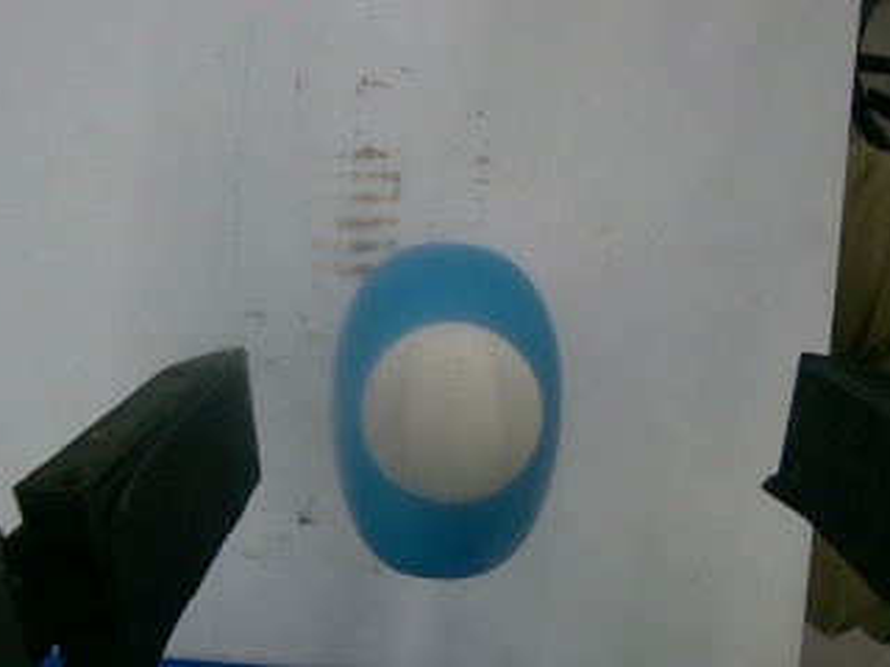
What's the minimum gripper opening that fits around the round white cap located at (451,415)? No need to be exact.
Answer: about 32 millimetres
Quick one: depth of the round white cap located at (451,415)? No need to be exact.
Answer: about 101 millimetres
